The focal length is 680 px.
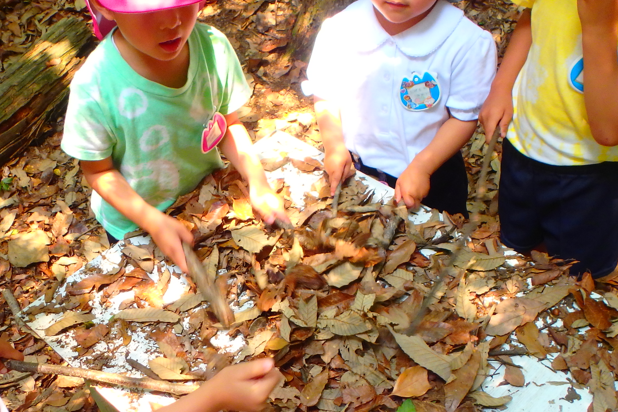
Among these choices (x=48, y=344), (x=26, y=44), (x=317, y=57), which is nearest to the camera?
(x=48, y=344)

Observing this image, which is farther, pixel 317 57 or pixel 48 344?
pixel 317 57

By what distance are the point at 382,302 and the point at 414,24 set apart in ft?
3.61

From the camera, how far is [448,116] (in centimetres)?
281

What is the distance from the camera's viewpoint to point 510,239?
295 cm

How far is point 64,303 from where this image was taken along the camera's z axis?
2.52 metres

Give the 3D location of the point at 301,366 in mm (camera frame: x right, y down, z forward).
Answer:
(-25, 519, 2158)

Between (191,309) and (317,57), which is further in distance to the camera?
(317,57)

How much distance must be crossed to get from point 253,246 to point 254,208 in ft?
0.63

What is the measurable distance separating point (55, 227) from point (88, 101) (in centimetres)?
173

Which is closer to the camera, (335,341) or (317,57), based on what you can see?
(335,341)

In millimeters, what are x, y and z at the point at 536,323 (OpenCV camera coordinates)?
(748, 392, 2247)

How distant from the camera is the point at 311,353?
2.18 metres

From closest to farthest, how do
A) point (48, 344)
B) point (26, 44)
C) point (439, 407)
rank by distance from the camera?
point (439, 407) → point (48, 344) → point (26, 44)

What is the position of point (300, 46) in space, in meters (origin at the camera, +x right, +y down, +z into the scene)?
(-0.06, -1.05, 4.74)

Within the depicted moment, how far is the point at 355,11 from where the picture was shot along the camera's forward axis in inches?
113

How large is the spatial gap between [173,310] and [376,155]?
1.14 m

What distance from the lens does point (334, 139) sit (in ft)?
9.20

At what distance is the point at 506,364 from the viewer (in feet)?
7.02

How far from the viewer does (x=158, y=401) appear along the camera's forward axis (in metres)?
2.14

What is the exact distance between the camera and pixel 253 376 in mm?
1775

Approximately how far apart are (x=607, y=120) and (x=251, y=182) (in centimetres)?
124

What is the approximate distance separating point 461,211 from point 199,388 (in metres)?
1.83
